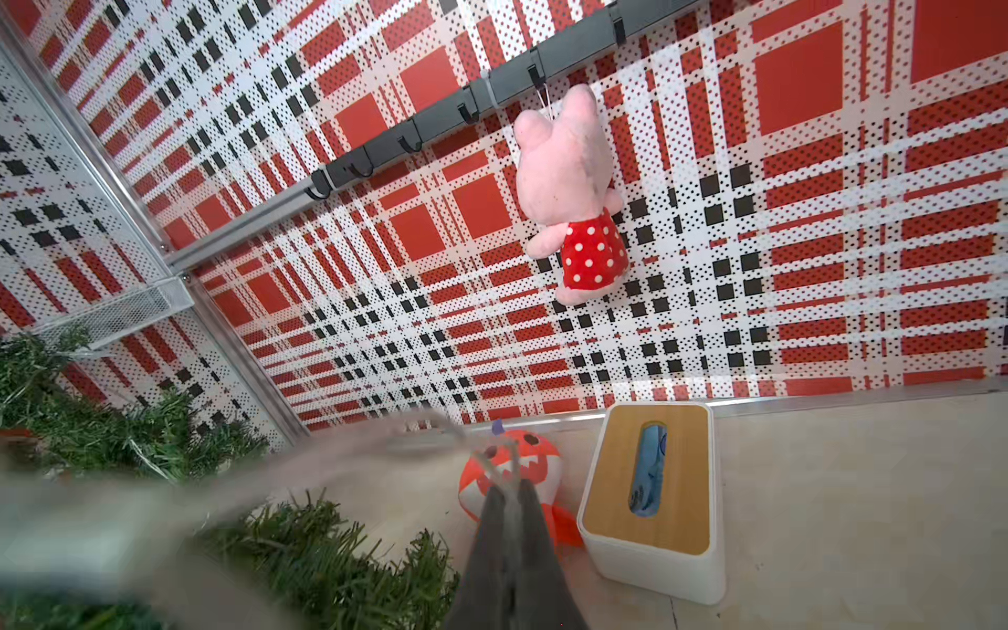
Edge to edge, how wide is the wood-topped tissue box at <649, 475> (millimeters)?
Close to 131 mm.
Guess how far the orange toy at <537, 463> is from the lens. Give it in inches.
About 16.5 in.
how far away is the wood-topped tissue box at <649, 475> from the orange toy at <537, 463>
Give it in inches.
Straight line: 4.9 in.
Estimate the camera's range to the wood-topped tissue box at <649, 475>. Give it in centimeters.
I'd say 37.3 cm.
